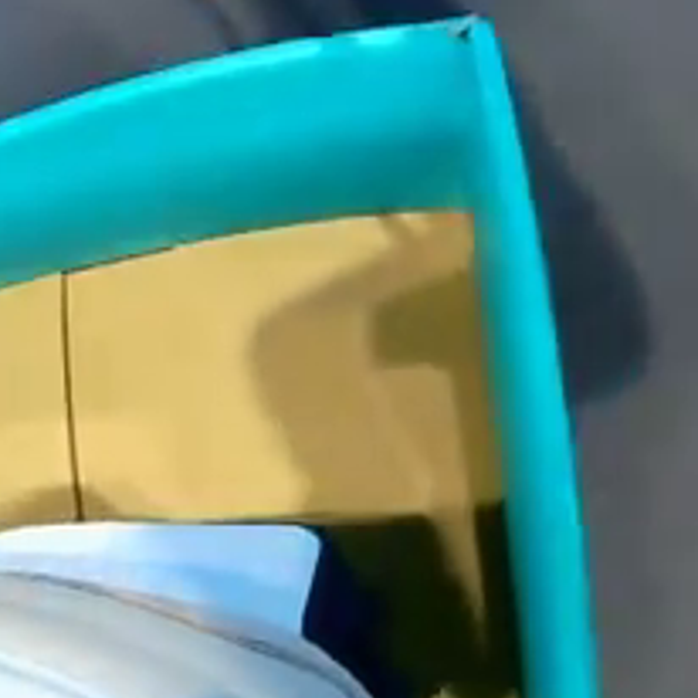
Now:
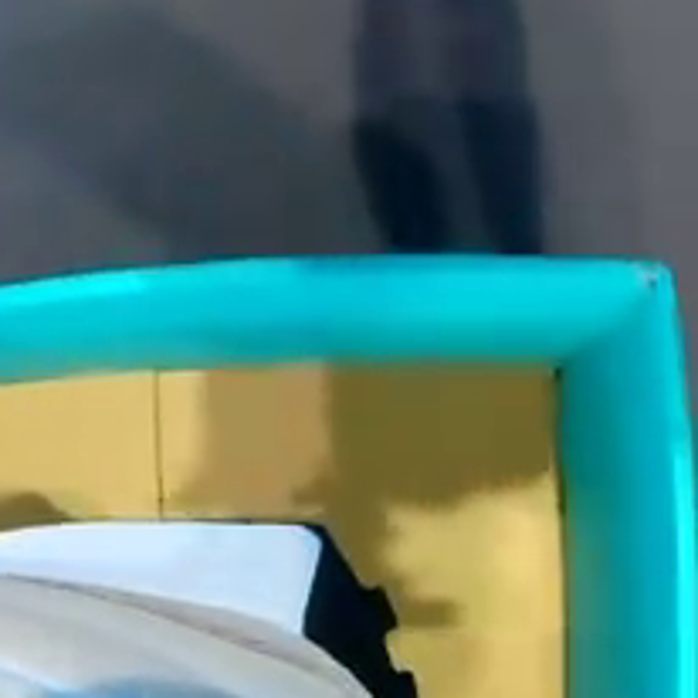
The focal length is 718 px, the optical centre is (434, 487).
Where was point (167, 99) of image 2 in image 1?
[80, 35]
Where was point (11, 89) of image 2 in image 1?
out of view
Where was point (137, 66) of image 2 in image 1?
[54, 13]
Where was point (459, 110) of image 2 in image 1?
out of view
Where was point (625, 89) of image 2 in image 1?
out of view
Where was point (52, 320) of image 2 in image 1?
out of view
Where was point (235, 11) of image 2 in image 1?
out of view
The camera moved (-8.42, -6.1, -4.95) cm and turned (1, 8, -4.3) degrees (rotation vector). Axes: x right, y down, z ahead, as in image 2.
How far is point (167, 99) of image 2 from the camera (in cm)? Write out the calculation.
Same point in image 1: (80, 35)
Lens distortion: too large to triangulate
Depth by eye ≈ 36.0 cm
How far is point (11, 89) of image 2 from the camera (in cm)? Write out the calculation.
Same point in image 1: out of view, so can't triangulate
Depth by eye ≈ 34.9 cm
